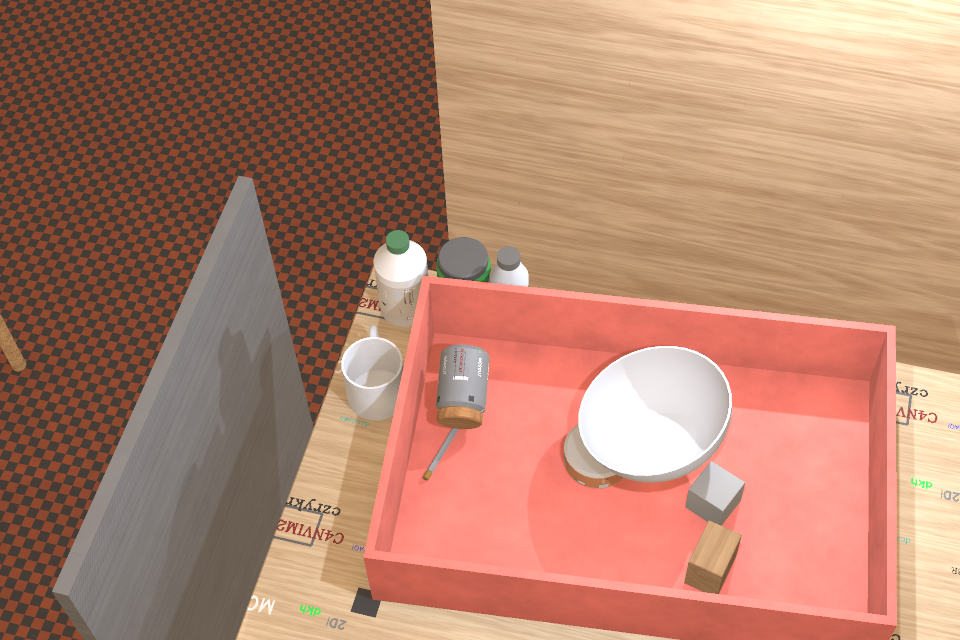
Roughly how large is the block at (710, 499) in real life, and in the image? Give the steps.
Physical size ≈ 6.5 cm
Endpoints: (700, 516), (729, 472)
Apparent size = sqrt((729 - 700)^2 + (516 - 472)^2) = 53 px
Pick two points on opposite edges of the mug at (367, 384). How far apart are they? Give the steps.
Physical size ≈ 10.5 cm
Endpoints: (361, 416), (378, 336)
Apparent size = sqrt((378 - 361)^2 + (416 - 336)^2) = 82 px
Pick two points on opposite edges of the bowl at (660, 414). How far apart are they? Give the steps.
Physical size ≈ 18.5 cm
Endpoints: (579, 414), (730, 414)
Apparent size = 730 - 579 = 151 px
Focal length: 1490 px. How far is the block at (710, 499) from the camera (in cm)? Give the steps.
Depth = focal length * physical size / apparent size = 1490 * 6.5 / 53 = 182.7 cm
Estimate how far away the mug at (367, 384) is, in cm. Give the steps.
Depth = focal length * physical size / apparent size = 1490 * 10.5 / 82 = 190.8 cm
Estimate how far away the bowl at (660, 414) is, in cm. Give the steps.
Depth = focal length * physical size / apparent size = 1490 * 18.5 / 151 = 182.5 cm
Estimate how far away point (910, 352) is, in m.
2.547
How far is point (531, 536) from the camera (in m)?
1.842
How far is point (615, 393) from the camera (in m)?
1.886
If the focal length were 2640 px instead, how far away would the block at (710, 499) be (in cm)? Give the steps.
Depth = focal length * physical size / apparent size = 2640 * 6.5 / 53 = 323.8 cm
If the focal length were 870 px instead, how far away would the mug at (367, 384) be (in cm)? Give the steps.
Depth = focal length * physical size / apparent size = 870 * 10.5 / 82 = 111.4 cm
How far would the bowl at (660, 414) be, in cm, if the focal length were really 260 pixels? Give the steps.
Depth = focal length * physical size / apparent size = 260 * 18.5 / 151 = 31.9 cm
